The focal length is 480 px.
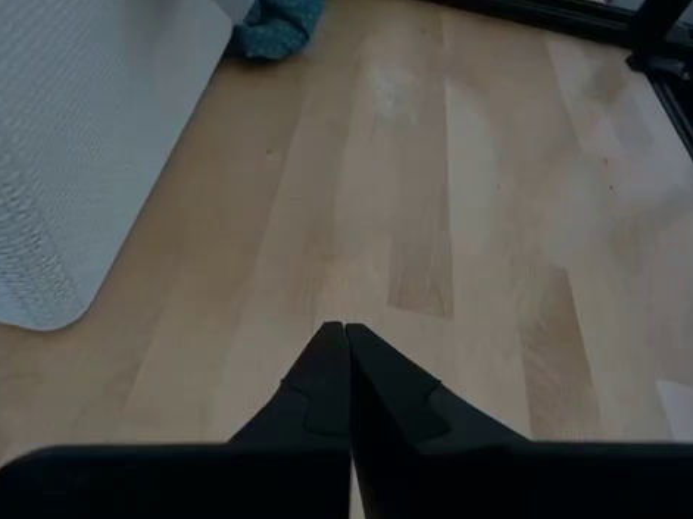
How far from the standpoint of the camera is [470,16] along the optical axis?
0.596 m

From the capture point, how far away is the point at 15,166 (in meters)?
0.152

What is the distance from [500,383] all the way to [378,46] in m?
0.371

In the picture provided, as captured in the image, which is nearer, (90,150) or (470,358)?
(90,150)

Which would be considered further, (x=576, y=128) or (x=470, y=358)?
(x=576, y=128)

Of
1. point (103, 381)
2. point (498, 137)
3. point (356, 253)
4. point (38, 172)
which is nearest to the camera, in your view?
point (38, 172)

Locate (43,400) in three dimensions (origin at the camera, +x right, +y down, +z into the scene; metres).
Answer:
(-0.143, 0.067, 0.210)

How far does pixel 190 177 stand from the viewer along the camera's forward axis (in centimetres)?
32.2

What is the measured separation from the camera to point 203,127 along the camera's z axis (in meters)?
0.359

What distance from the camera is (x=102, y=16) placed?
174mm

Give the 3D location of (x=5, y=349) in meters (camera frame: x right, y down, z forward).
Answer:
(-0.170, 0.045, 0.221)

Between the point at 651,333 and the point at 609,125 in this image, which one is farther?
the point at 609,125

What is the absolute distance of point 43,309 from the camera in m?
0.207

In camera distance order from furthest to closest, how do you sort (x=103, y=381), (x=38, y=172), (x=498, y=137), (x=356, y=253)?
(x=498, y=137)
(x=356, y=253)
(x=103, y=381)
(x=38, y=172)

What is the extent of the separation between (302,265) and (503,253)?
14.6cm

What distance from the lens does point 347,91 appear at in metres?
0.432

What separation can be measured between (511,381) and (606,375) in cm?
6.5

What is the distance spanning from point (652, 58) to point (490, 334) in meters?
0.524

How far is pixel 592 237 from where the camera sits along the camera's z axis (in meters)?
0.377

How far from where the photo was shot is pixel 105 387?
8.70 inches

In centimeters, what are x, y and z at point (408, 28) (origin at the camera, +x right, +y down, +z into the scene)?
(6.8, -25.8, 54.1)

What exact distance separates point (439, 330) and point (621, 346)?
12.2 cm

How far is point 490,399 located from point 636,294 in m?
0.155
